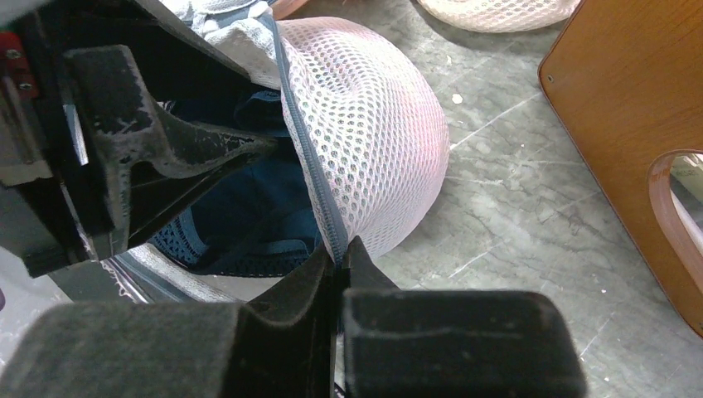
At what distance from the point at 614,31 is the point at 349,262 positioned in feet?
0.471

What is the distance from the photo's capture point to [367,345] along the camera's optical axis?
31mm

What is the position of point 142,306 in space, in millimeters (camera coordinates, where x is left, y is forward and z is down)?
(20, 33, 10)

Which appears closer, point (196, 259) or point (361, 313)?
point (361, 313)

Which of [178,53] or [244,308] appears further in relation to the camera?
[178,53]

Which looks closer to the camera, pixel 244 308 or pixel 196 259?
pixel 244 308

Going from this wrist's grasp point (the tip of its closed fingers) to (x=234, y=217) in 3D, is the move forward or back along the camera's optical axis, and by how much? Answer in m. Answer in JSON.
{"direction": "forward", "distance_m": 0.052}

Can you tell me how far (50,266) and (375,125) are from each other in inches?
4.78

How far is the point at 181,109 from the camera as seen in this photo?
184mm

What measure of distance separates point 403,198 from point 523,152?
0.429 feet

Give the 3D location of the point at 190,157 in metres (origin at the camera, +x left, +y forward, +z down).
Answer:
(0.050, 0.108, -0.012)

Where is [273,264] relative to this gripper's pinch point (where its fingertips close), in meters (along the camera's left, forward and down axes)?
(0.040, 0.049, 0.018)

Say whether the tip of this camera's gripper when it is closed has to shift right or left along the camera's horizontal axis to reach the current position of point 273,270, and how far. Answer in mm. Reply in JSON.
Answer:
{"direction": "left", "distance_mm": 40}

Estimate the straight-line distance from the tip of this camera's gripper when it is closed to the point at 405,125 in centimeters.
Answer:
5.8

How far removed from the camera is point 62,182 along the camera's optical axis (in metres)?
0.097

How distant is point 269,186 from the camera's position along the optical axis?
214 millimetres

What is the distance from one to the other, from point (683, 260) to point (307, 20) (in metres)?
0.232

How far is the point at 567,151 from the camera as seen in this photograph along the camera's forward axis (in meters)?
0.239

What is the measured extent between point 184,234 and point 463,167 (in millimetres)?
183

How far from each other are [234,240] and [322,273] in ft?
0.371

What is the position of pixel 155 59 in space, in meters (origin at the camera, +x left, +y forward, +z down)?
(0.076, 0.133, -0.052)

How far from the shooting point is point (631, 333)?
22.7 cm

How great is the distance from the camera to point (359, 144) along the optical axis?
13.5 cm

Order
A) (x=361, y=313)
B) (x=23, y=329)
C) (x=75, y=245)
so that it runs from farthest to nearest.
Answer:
(x=23, y=329)
(x=75, y=245)
(x=361, y=313)

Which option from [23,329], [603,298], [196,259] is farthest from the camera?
[23,329]

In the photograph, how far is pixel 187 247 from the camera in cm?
18.1

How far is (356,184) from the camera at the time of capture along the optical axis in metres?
0.130
